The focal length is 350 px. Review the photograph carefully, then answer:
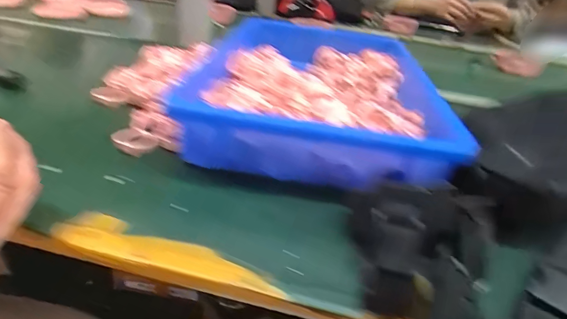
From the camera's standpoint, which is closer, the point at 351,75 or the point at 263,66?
the point at 263,66

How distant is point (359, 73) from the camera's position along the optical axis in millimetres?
502

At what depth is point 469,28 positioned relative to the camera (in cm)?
124.1

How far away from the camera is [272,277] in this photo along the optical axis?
22.0 cm

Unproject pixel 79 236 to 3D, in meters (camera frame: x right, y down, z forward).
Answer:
(-0.130, 0.049, 0.231)

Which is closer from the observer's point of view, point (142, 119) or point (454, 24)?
point (142, 119)

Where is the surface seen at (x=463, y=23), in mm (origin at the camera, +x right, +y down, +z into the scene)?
(578, -436, 1093)

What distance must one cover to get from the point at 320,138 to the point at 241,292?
12.2 centimetres

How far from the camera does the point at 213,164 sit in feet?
1.002

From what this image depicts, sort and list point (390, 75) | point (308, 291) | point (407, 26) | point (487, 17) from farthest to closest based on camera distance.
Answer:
1. point (487, 17)
2. point (407, 26)
3. point (390, 75)
4. point (308, 291)

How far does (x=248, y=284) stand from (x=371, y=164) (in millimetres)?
132

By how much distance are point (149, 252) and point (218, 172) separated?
9.8 centimetres

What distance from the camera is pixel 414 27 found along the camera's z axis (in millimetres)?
1043

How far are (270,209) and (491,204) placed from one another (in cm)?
16.2

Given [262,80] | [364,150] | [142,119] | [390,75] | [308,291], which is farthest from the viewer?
[390,75]

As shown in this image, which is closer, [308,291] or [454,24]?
[308,291]

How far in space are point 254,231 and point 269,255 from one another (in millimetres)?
24

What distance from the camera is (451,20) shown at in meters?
1.136

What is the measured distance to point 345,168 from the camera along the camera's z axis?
0.287 meters

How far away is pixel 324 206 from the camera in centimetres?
28.3

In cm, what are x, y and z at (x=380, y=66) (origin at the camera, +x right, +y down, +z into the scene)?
(13.7, -13.1, 48.6)

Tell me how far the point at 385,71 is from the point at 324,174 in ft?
0.823

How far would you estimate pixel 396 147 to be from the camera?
0.262 m
